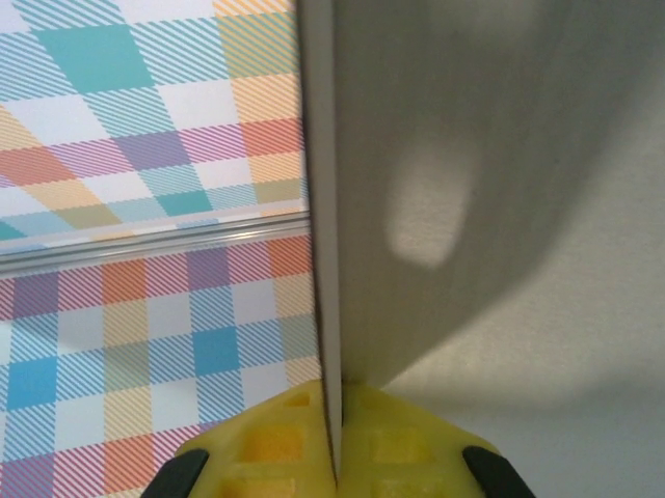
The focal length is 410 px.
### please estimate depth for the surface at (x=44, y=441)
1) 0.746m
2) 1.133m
1

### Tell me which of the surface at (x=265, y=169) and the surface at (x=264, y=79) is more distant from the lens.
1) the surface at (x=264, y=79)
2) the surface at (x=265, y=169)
2

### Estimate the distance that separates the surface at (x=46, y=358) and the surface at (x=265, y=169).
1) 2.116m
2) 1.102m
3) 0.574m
3

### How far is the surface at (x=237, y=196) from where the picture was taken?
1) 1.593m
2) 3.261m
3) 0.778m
3

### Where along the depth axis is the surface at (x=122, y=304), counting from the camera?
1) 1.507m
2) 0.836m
2

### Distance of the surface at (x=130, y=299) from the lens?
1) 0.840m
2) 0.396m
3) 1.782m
1

